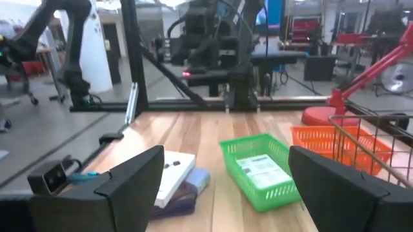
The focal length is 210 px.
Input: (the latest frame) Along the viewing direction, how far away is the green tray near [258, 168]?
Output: about 15.2 inches
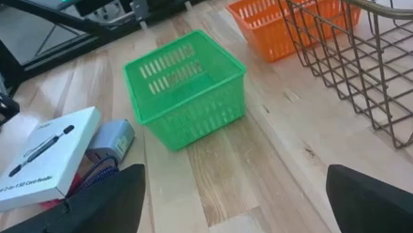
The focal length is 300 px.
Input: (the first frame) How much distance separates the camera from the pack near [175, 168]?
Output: about 13.4 inches
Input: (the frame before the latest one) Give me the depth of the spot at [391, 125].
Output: about 21.4 inches
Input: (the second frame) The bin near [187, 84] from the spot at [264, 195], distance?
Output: about 8.6 inches
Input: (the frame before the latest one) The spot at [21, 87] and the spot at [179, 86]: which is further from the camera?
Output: the spot at [21, 87]
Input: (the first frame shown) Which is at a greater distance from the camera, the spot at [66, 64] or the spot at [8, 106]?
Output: the spot at [8, 106]
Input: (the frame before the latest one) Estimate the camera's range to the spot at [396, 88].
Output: about 134.4 inches
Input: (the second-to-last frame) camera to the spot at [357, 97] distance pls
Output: about 127.8 inches
